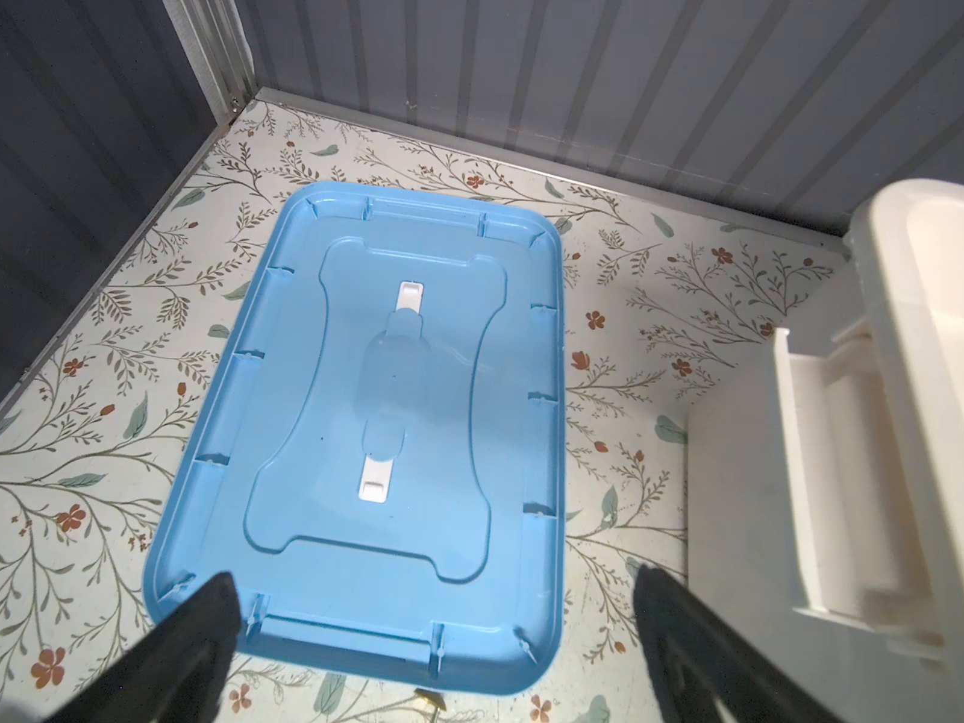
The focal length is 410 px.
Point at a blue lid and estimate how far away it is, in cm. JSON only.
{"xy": [370, 488], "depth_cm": 26.7}
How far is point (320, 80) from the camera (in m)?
0.451
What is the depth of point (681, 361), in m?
0.324
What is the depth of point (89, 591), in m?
0.242
